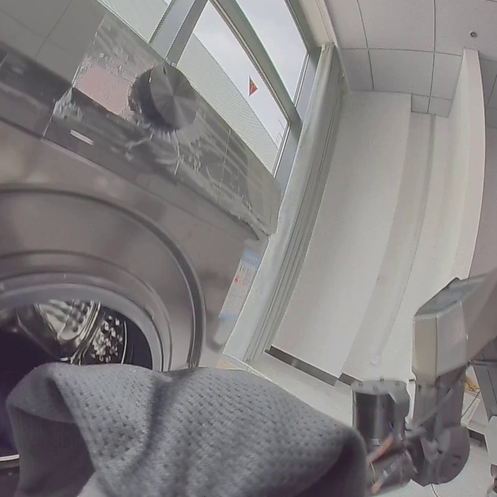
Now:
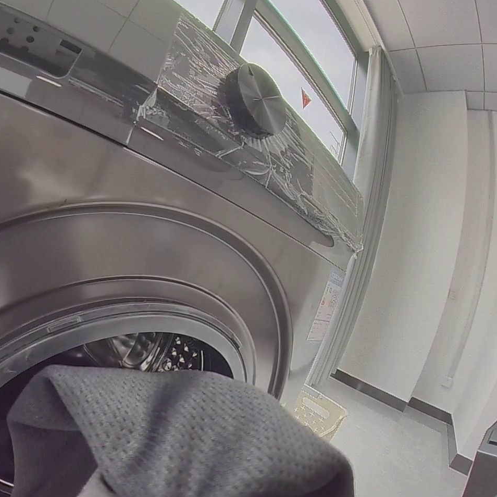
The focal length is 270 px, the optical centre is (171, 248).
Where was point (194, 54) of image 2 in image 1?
[113, 54]
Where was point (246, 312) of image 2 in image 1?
[159, 286]
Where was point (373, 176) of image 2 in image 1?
[312, 165]
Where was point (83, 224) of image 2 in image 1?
[6, 206]
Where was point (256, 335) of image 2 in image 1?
[170, 307]
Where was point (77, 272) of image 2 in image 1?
[1, 246]
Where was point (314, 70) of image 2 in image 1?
[263, 60]
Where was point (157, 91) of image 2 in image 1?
[72, 89]
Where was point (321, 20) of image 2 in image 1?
[278, 12]
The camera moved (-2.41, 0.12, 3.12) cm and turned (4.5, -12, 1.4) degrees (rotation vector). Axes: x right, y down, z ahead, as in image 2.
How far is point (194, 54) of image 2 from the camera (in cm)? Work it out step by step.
Match in image 1: (113, 54)
Lens distortion: too large to triangulate
Depth ≈ 16.1 cm
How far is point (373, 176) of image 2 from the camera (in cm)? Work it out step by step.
Match in image 1: (312, 165)
Lens distortion: too large to triangulate
Depth ≈ 169.4 cm
